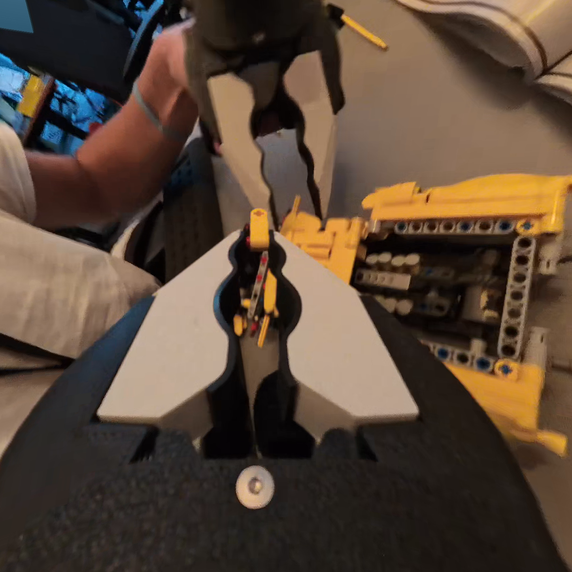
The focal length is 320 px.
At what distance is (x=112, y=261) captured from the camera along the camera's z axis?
365 millimetres

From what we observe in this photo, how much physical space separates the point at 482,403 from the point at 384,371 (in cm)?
9.5

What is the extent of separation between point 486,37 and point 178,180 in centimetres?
35.9

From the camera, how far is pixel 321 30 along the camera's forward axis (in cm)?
18.8

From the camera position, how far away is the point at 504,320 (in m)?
0.150

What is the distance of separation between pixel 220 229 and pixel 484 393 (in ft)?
0.989

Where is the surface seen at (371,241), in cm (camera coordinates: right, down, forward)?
(5.4, -3.0, 21.1)

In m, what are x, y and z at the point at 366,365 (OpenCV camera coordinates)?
(0.018, 0.018, 0.077)

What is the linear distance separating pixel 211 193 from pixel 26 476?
37.5cm

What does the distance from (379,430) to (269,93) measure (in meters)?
0.222

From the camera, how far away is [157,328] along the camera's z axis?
0.269ft

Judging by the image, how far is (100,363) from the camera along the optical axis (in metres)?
0.072

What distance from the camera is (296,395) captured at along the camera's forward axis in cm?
7.2

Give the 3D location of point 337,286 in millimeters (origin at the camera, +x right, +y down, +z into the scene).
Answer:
(15, -1, 101)

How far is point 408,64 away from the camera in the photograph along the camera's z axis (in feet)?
0.859

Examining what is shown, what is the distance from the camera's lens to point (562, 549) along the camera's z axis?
6.17 inches

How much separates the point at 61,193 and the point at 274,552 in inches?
17.26

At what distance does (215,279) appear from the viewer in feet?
0.329
